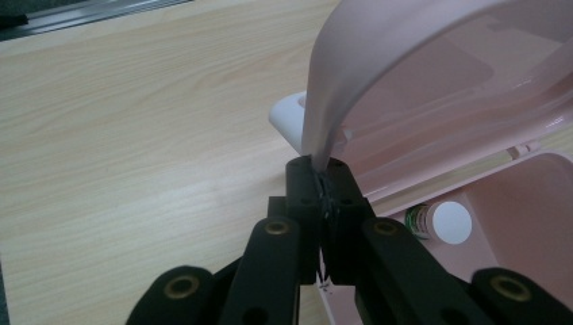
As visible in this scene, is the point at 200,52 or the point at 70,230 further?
the point at 200,52

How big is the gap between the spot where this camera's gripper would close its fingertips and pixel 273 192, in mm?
214

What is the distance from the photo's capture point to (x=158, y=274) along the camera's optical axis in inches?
11.76

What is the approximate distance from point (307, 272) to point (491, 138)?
0.19 metres

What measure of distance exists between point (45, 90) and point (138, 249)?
207mm

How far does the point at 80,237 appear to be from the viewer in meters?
0.30

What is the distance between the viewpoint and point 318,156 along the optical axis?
10.3 cm

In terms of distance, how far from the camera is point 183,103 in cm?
33.4

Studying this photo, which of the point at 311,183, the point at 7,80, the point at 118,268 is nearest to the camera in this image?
the point at 311,183

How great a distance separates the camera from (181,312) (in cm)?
5.2

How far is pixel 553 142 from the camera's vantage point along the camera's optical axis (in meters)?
0.37

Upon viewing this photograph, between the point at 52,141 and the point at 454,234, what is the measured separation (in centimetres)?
42.3

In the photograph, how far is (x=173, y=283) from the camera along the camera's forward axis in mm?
59

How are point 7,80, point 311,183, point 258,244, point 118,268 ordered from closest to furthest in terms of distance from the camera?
1. point 258,244
2. point 311,183
3. point 118,268
4. point 7,80

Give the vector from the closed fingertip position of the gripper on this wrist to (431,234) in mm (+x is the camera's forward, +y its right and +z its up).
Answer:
(169, 131, -62)

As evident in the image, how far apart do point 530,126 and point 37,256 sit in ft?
1.48

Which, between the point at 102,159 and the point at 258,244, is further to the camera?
the point at 102,159

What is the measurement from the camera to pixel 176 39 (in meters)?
0.35

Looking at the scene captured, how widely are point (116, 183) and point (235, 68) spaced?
7.24 inches

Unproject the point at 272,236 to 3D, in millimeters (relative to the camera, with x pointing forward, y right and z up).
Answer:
(70, -3, -17)

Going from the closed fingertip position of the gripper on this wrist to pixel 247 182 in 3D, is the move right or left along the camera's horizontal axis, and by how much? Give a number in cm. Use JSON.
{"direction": "left", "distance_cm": 5.2}

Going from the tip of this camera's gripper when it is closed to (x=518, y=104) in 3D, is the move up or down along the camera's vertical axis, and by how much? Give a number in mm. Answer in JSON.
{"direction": "up", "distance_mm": 49}

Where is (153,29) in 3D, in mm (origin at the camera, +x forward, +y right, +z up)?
(348, -159, 159)

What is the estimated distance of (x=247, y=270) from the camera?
0.194 feet

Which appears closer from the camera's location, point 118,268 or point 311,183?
point 311,183

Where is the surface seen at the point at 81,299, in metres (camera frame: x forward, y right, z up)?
(0.288, -0.203, -0.136)
